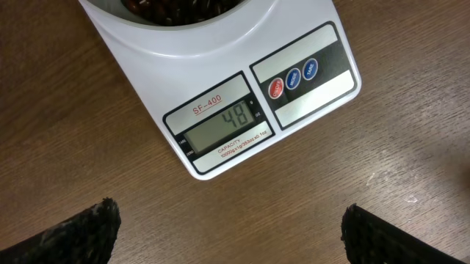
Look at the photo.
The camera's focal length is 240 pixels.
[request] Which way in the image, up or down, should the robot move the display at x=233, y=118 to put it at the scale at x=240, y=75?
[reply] up
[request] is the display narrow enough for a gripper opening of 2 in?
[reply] Yes.
